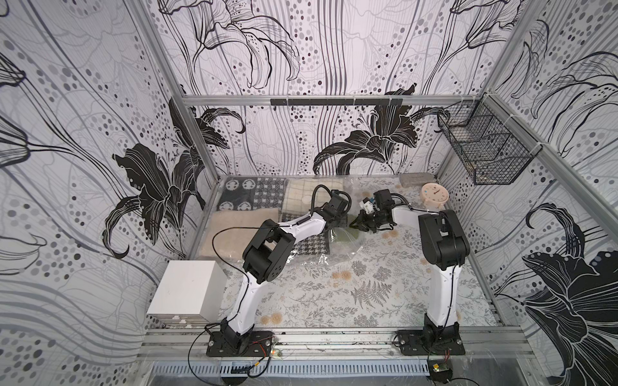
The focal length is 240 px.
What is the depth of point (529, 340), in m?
0.744
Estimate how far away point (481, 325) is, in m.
0.784
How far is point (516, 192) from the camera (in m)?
0.801
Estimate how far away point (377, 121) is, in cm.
104.3
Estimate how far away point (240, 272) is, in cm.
56.7
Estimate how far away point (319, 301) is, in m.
0.841
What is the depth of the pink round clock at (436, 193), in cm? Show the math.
Opposite edges: (422, 193), (449, 193)
Actual span ≈ 12.8 cm
Span in pixels = 449 − 422 = 27 px
Distance from the camera = focal length × actual span ÷ span in pixels = 240 × 12.8 ÷ 27 = 113.8 cm
